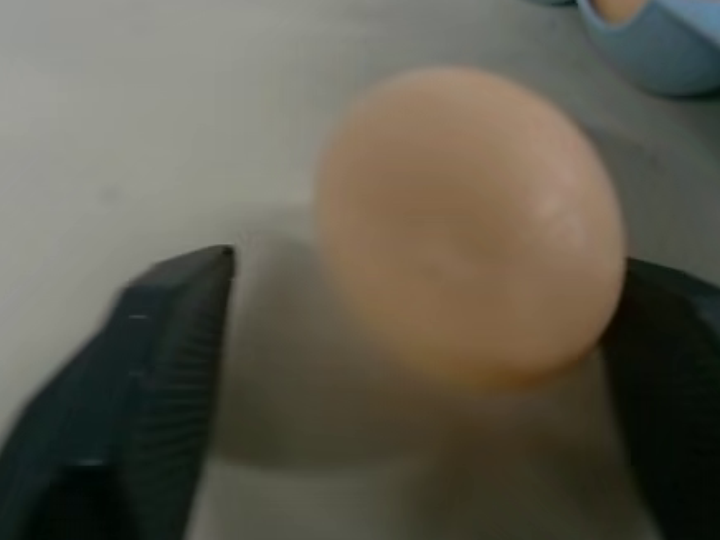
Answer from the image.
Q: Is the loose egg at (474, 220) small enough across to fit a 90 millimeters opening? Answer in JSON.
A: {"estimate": true}
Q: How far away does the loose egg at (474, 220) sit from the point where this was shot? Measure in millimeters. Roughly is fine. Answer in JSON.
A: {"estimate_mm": 79}
